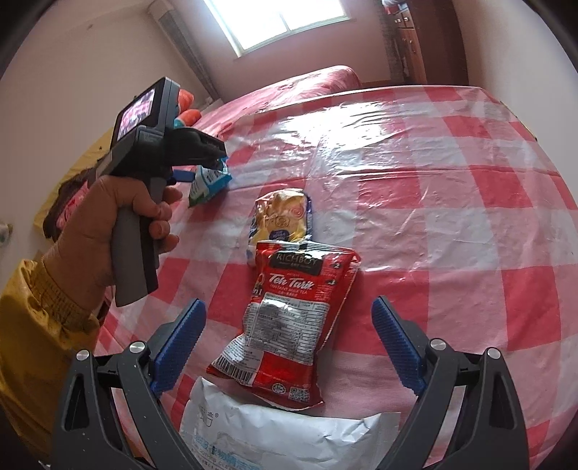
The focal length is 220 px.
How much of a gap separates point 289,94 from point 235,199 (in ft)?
2.950

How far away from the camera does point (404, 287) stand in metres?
0.127

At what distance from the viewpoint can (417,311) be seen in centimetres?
11.4

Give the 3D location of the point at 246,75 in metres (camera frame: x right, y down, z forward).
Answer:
(-0.564, -2.061, 2.212)

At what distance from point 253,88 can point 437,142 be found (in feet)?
9.464

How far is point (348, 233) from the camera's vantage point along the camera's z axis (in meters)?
0.169

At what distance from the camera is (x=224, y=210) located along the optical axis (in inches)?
10.31

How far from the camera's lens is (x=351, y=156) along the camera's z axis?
22.8cm

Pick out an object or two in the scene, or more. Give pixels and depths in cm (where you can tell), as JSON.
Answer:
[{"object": "white printed pouch", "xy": [282, 434]}, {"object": "gold snack wrapper", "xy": [284, 217], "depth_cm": 19.1}, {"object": "red Teh Tarik milk-tea sachet", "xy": [289, 315], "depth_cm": 12.5}]

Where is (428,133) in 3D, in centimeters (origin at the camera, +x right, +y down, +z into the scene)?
(15.9, -12.2, 20.1)

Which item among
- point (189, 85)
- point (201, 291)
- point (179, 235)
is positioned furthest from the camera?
point (189, 85)

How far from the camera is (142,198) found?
0.445 ft

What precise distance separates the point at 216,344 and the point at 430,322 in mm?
153

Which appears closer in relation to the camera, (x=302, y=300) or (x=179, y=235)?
(x=302, y=300)

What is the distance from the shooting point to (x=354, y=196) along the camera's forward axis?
0.190 m

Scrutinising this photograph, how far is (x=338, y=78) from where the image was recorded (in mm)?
963

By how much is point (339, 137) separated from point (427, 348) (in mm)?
262

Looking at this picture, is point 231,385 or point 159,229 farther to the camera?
point 159,229
